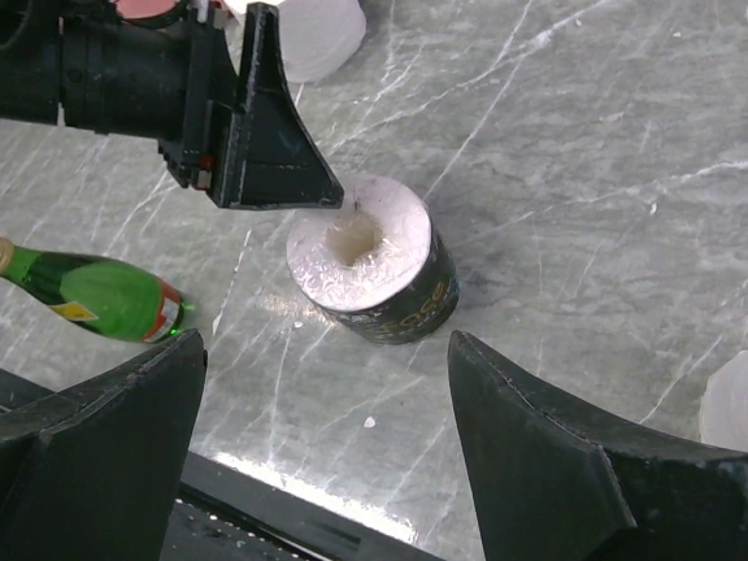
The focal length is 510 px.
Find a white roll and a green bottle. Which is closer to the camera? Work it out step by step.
White roll: pixel (322, 16), depth ≈ 47.3 cm
Green bottle: pixel (108, 296), depth ≈ 42.0 cm
Depths: 42.0 < 47.3
Answer: green bottle
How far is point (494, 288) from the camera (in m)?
0.395
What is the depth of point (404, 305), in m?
0.332
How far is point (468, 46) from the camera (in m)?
0.475
